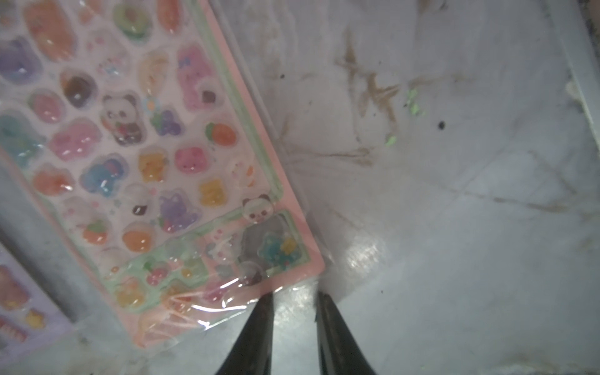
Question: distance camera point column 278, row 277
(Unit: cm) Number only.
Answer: 9.3

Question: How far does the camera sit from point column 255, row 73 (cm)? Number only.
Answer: 7.5

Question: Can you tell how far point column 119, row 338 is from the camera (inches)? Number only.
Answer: 3.9

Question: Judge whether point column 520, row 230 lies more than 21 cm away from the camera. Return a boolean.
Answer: false

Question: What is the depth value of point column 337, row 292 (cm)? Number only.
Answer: 9.5

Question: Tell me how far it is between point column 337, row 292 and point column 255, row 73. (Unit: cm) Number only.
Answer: 9.1

